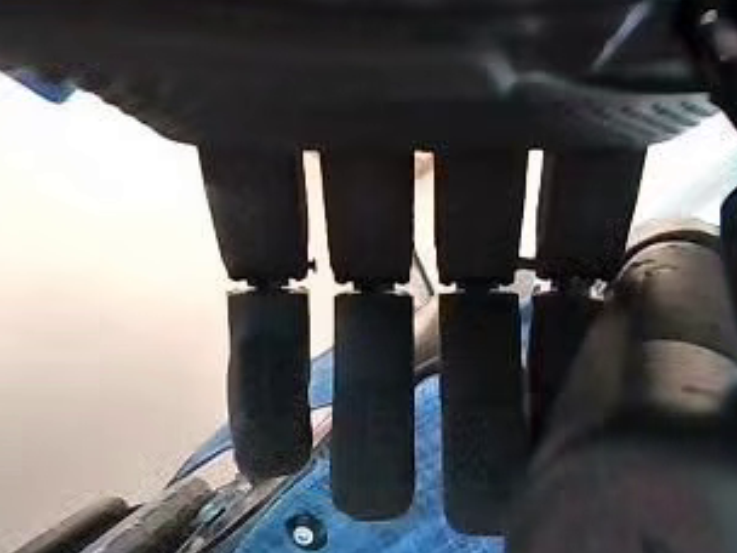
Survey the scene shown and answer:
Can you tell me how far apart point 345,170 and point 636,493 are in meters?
0.061

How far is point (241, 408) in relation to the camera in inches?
4.90

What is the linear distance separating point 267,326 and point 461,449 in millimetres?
38

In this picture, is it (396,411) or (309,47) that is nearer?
(309,47)

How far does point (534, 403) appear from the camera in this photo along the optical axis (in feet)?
0.343

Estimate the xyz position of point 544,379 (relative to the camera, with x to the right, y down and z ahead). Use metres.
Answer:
(0.026, 0.015, 0.106)

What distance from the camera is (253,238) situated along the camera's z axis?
0.117m

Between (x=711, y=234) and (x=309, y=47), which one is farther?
(x=711, y=234)

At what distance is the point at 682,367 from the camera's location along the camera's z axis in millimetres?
70

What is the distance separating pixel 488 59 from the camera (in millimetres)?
65

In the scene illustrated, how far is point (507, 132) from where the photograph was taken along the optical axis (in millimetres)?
81

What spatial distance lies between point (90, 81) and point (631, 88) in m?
0.048

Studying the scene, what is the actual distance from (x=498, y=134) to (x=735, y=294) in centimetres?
3.1

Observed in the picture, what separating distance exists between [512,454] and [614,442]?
0.134 feet

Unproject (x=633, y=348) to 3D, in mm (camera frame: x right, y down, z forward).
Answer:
(28, 7, 77)

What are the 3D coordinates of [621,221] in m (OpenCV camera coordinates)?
(0.037, -0.008, 0.107)

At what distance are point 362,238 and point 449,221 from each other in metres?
0.014

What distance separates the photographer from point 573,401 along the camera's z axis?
0.239ft

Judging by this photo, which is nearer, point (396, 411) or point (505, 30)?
point (505, 30)

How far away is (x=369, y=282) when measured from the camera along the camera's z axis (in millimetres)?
119

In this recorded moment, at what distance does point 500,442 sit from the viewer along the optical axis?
0.104 metres
